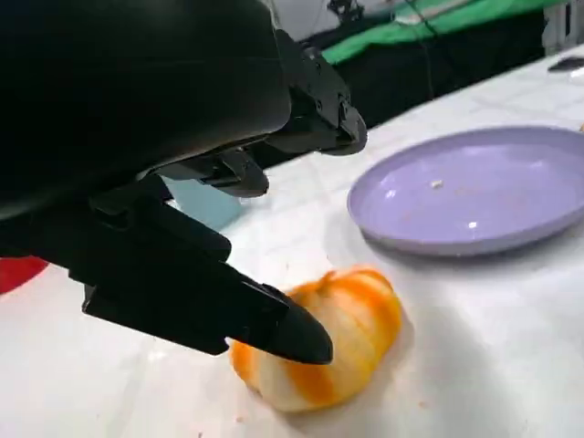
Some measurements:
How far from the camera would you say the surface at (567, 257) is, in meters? 0.221 meters
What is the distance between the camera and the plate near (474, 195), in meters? 0.309 meters
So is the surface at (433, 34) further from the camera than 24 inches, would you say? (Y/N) Y
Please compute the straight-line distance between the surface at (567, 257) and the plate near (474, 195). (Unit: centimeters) 9.9 centimeters
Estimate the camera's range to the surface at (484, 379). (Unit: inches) 6.9 inches
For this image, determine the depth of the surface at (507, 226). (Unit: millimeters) 261 millimeters
